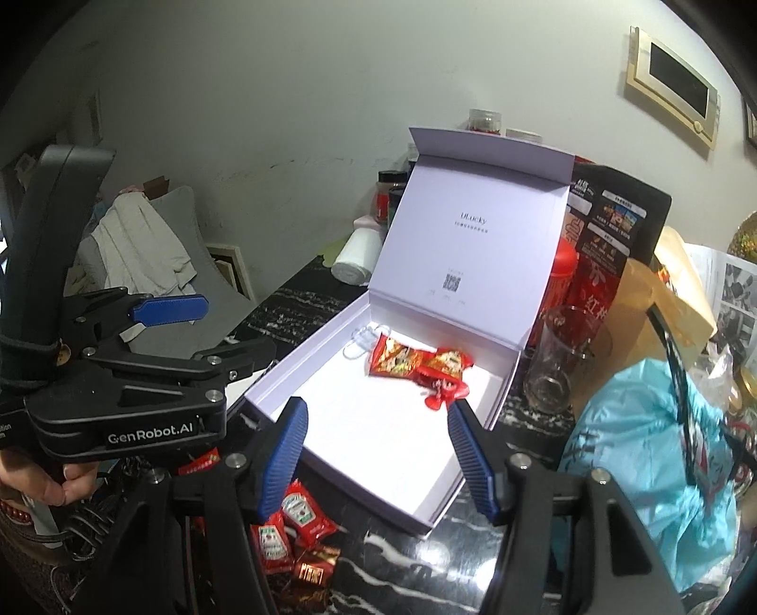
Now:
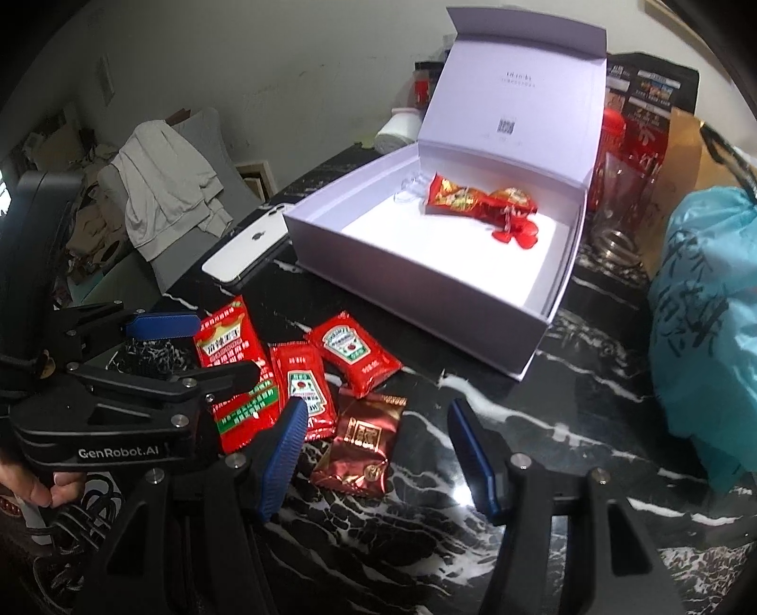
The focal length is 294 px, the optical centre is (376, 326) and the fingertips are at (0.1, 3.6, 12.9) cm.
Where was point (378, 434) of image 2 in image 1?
[321, 574]
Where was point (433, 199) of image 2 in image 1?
[376, 363]
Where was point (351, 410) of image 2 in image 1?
[303, 558]
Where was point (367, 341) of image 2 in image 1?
[313, 508]
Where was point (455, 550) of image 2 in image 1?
out of view
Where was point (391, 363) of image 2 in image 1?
[331, 525]
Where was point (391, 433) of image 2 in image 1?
[329, 573]
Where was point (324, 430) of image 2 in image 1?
[286, 567]
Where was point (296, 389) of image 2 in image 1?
[266, 540]
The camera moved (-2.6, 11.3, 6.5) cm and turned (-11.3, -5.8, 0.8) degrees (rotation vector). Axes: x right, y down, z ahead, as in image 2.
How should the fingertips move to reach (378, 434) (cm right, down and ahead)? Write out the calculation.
In image 1: (321, 574)
Lens distortion: too large to triangulate
Estimated depth ≈ 15.7 cm
Right of the camera ≈ 0.1 cm
Down from the camera ≈ 6.0 cm
Offset = (right, down, depth) - fingertips = (0.1, 6.0, 15.7) - (0.1, 3.6, 12.9) = (0.0, 2.4, 2.8) cm
Would closing now pinch that exact spot? no
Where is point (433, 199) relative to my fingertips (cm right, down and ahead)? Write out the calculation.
In image 1: (376, 363)
Lens distortion: too large to triangulate
Estimated depth ≈ 29.3 cm
Right of the camera ≈ 6.1 cm
Down from the camera ≈ -13.8 cm
Offset = (right, down, depth) - fingertips = (6.1, -13.8, 29.3) - (0.1, 3.6, 12.9) = (6.0, -17.4, 16.4) cm
Would closing now pinch that exact spot? no
